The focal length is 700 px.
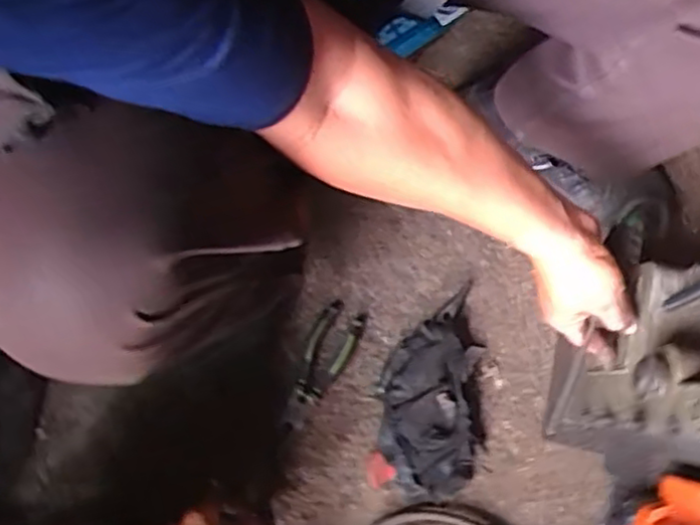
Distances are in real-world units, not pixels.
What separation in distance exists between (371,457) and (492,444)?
14.1cm

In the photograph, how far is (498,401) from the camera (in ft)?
2.645

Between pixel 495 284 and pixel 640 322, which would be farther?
pixel 495 284

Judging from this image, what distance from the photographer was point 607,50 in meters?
0.583

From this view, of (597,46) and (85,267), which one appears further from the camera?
(597,46)

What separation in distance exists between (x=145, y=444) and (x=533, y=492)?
0.453 m

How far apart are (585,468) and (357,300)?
327mm

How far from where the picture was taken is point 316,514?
31.15 inches

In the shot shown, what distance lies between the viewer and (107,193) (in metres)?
0.353

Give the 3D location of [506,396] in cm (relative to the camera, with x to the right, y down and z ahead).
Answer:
(18.4, 15.8, 80.8)

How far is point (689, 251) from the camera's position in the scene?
788 millimetres

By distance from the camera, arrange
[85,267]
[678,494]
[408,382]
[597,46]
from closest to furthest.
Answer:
1. [85,267]
2. [678,494]
3. [597,46]
4. [408,382]

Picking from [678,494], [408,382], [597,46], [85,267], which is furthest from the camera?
[408,382]

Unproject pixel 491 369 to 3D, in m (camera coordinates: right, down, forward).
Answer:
(0.167, 0.127, 0.814)

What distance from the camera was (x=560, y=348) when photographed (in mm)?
815

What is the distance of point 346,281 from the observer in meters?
0.832

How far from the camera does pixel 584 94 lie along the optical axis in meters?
0.609

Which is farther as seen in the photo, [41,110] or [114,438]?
[114,438]

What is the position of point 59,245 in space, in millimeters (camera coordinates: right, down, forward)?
(-134, -8, 333)

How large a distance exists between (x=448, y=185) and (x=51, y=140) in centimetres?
24.7

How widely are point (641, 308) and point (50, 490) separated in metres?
0.627

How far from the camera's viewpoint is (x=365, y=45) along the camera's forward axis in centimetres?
44.5

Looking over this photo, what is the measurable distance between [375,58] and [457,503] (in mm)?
531
